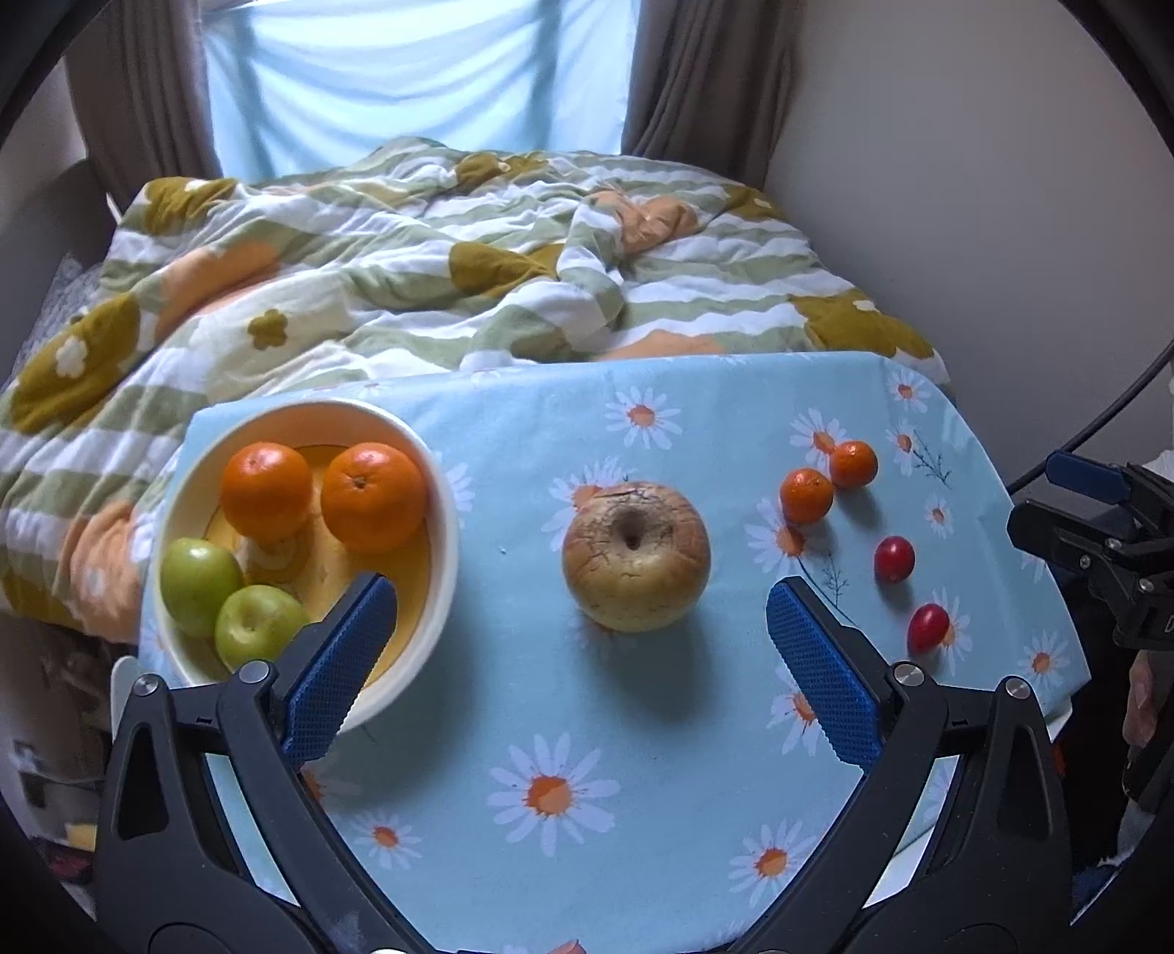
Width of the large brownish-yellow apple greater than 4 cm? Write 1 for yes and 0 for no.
1
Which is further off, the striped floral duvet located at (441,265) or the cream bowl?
striped floral duvet
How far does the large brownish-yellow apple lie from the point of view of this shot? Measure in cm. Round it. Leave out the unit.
19
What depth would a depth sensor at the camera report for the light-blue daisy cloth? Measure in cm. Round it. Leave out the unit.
19
